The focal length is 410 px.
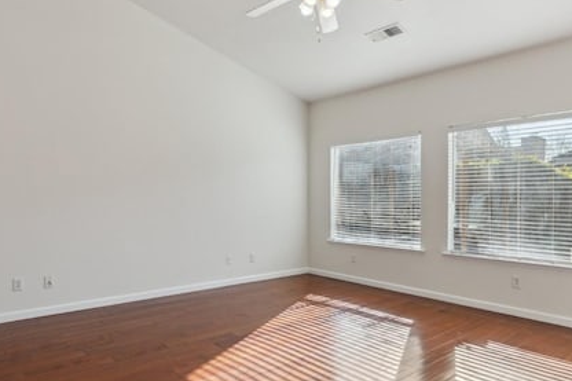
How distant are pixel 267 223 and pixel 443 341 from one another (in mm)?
3186

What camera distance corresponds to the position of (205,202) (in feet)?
18.1

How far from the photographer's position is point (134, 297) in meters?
4.87

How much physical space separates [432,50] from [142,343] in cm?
417

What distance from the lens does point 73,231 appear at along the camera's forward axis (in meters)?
4.47

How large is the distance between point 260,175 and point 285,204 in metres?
0.65

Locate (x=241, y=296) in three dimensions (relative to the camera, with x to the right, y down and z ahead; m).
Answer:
(-0.56, 1.31, 5.13)

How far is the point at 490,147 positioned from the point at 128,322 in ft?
14.0

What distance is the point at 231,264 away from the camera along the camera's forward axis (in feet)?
18.9

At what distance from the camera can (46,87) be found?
4.33 metres

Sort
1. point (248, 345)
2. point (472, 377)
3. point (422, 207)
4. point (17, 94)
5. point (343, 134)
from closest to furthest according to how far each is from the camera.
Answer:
point (472, 377) → point (248, 345) → point (17, 94) → point (422, 207) → point (343, 134)

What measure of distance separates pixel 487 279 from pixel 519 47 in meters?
2.48

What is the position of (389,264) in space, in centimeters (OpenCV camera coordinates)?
(139, 100, 559)

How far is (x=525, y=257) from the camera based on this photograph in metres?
4.35

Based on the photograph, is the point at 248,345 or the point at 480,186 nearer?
the point at 248,345

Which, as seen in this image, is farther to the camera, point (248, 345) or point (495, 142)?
point (495, 142)

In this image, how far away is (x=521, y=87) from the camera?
4369mm

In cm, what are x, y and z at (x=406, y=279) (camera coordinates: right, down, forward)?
(155, 116, 538)

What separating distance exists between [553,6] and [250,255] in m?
4.46

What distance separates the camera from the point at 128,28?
4.88 m

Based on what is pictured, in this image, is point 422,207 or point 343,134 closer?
point 422,207

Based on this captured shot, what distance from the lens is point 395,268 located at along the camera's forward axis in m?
5.51

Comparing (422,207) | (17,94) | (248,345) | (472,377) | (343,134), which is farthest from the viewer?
(343,134)
